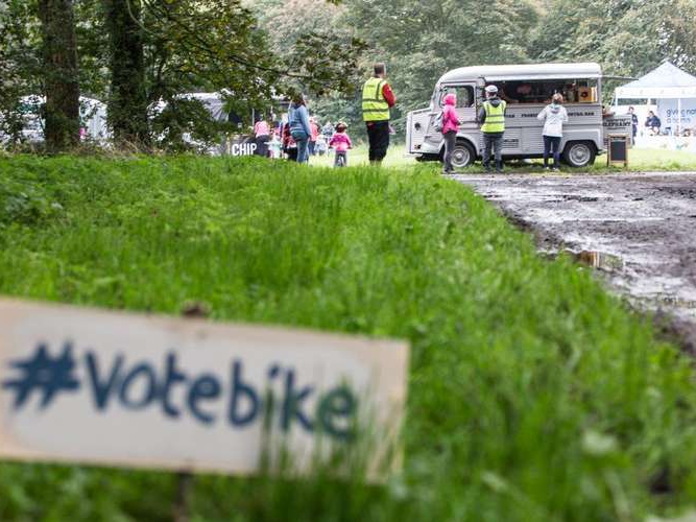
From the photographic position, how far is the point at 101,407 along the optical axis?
6.56 feet

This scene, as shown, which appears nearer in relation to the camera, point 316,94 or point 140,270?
point 140,270

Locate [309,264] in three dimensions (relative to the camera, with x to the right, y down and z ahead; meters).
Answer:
(-0.18, 0.02, 4.81)

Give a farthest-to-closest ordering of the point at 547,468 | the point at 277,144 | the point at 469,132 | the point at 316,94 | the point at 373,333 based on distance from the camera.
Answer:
1. the point at 277,144
2. the point at 469,132
3. the point at 316,94
4. the point at 373,333
5. the point at 547,468

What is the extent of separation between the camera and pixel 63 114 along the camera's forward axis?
15589mm

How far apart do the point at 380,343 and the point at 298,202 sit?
585cm

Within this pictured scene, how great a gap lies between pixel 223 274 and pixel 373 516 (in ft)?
8.78

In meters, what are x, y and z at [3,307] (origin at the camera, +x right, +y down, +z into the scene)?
(-0.66, 0.09, 1.98)

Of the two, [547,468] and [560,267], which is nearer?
[547,468]

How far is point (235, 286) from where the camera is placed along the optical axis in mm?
4331

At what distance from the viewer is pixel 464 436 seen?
2.62m

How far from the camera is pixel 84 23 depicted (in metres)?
19.6

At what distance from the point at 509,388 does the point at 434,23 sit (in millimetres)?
61143

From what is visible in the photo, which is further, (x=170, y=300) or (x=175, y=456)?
(x=170, y=300)

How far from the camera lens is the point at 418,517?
2062 millimetres

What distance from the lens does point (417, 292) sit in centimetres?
434

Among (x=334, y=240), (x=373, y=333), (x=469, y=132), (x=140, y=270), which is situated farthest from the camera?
(x=469, y=132)

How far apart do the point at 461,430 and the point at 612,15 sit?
224 ft

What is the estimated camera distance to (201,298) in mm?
4041

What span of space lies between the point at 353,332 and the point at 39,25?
13.6 m

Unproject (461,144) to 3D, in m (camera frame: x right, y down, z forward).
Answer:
(2.76, -2.83, 25.37)

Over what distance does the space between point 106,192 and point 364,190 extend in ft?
7.64

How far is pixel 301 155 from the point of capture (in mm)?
20554
